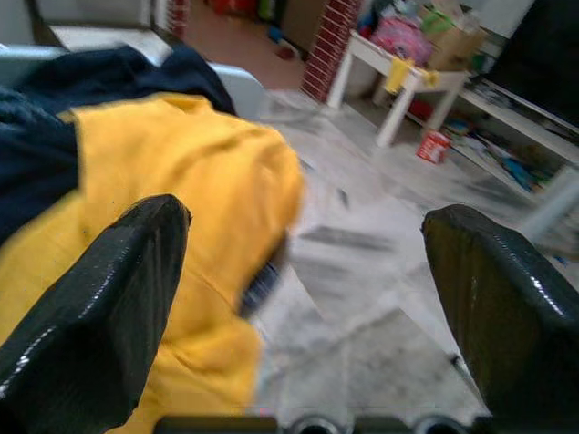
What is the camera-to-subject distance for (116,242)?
71mm

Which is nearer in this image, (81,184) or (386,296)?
(81,184)

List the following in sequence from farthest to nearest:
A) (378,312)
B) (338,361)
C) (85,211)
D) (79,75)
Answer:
(378,312), (338,361), (79,75), (85,211)

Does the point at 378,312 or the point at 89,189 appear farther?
the point at 378,312

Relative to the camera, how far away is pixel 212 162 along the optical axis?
266mm

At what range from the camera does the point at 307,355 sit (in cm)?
95.3

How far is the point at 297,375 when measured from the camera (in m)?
0.91

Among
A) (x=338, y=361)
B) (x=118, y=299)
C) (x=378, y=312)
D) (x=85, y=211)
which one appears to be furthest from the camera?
(x=378, y=312)

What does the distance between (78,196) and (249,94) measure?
362 mm

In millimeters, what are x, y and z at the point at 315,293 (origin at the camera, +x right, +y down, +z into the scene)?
(75, 228, 1109)

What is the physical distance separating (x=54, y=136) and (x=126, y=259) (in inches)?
8.61

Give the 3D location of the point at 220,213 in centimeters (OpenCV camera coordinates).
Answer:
(-4.6, -0.2, 24.3)

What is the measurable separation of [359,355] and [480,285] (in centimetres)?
99.6

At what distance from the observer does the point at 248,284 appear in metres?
0.27

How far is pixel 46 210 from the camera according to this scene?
8.76 inches

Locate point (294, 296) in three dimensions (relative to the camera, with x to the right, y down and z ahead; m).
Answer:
(0.012, 0.232, 1.076)

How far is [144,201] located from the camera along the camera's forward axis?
0.305ft

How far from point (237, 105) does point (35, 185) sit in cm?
35.3

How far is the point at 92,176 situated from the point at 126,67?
0.26 meters

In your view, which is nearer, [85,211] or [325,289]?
[85,211]

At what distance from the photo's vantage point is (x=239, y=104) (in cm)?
53.7

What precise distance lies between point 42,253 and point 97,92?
0.906 feet

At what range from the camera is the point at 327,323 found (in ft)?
3.42
